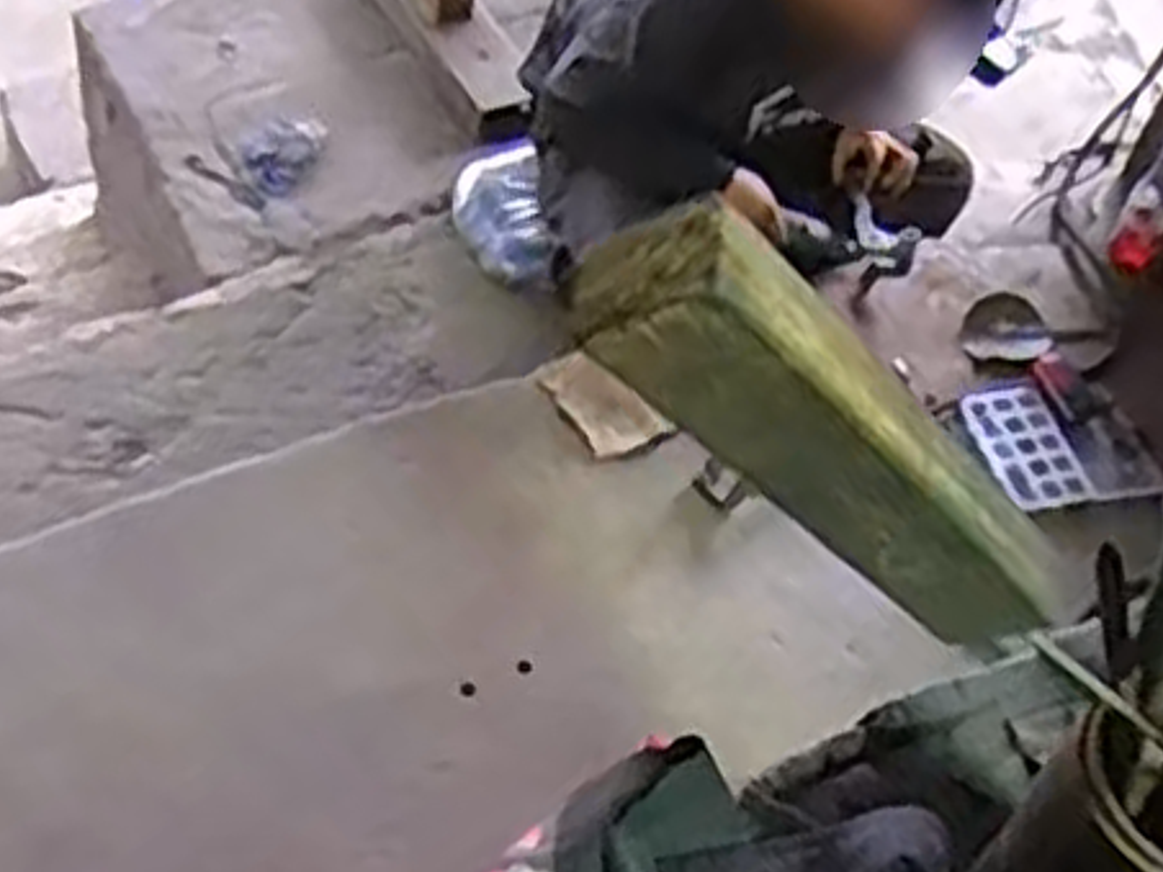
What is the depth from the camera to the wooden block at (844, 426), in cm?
29.0
